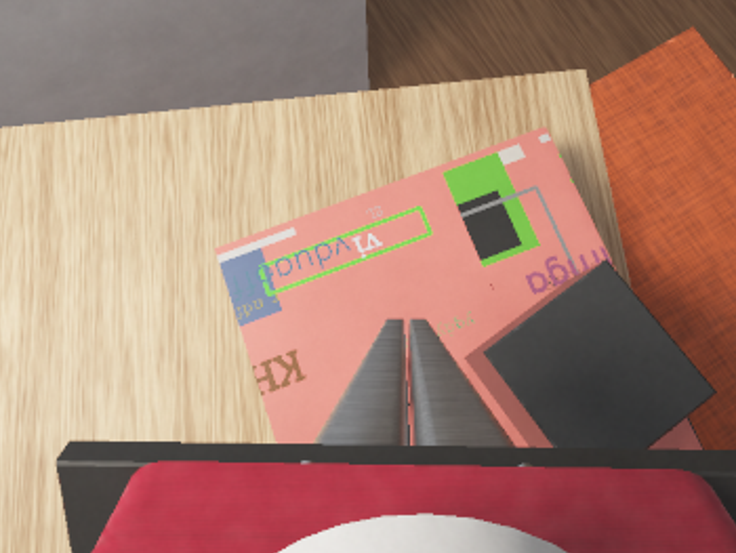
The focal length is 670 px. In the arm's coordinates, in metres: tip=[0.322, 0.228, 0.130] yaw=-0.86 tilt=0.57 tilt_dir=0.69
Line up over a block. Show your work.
Block: at (589, 369)
Going straight down, the gripper lands at: (396, 361)
Gap right in the picture ≈ 0.058 m
Gap up in the picture ≈ -0.003 m
Picture right, in the arm's axes = (cos(yaw), sin(yaw)) = (cos(-0.86), sin(-0.86)) = (0.652, -0.758)
Picture up, in the arm's axes = (-sin(yaw), cos(yaw)) = (0.758, 0.652)
Move = gap right · picture right + gap up · picture up = 0.058 · (0.652, -0.758) + (-0.003) · (0.758, 0.652) = (0.036, -0.046) m
Target = tip + move = (0.322, 0.228) + (0.036, -0.046) = (0.358, 0.182) m
Distance to move = √(0.036² + (-0.046)²) = 0.058 m
Lined up before moving (within 0.02 m)? 0.058 ≥ 0.02, so no
